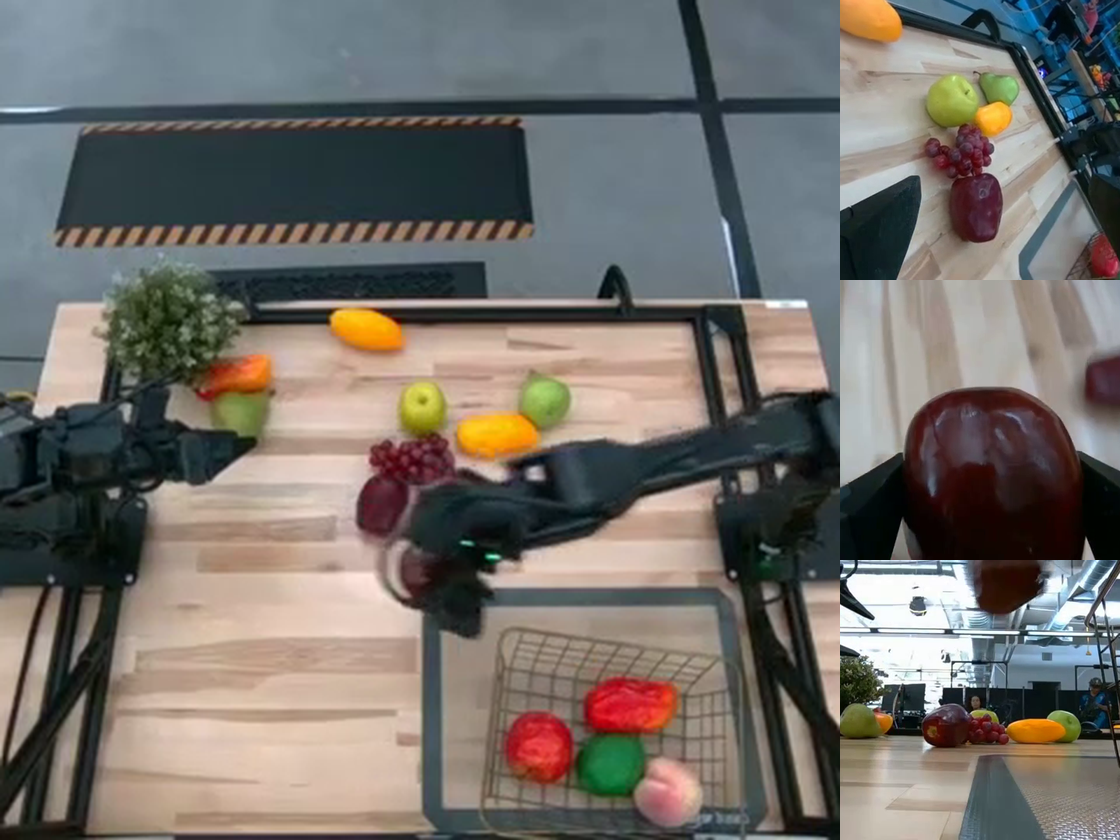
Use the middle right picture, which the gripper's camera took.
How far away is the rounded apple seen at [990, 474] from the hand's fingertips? 3.5 centimeters
